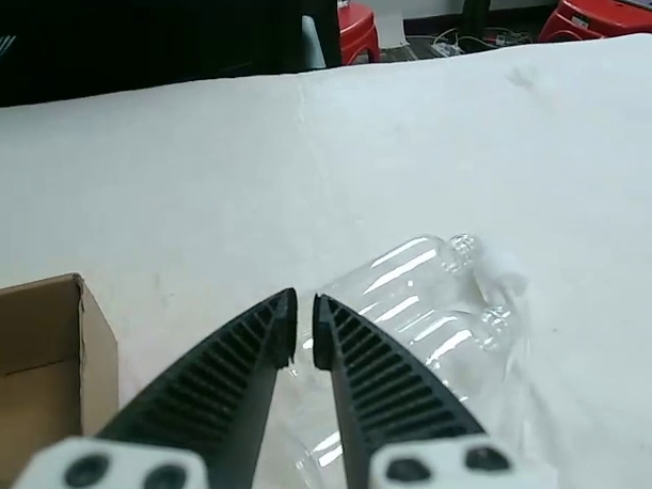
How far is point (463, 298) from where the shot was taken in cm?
25.9

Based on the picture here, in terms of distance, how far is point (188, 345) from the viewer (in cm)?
24.5

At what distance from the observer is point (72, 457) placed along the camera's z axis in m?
0.073

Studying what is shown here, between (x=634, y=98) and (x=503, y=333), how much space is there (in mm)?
302

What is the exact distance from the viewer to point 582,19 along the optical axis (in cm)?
139.0

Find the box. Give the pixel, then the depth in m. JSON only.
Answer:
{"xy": [32, 344], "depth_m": 0.222}

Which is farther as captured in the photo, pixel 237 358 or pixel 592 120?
pixel 592 120

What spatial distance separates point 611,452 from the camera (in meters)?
0.203

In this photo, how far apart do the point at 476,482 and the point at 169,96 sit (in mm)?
432

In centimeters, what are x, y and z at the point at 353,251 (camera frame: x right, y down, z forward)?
(1.7, 0.4, 28.7)

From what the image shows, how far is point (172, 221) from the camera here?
0.311m

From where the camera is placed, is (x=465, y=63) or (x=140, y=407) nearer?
(x=140, y=407)

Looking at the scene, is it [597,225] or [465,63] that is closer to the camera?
[597,225]

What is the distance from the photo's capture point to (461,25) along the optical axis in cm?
179.5

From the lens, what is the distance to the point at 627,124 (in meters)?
0.387

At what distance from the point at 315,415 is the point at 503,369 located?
0.301 ft

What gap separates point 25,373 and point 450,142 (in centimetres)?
30.6

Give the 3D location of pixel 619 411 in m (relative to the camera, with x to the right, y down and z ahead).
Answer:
(0.132, 0.075, 0.216)
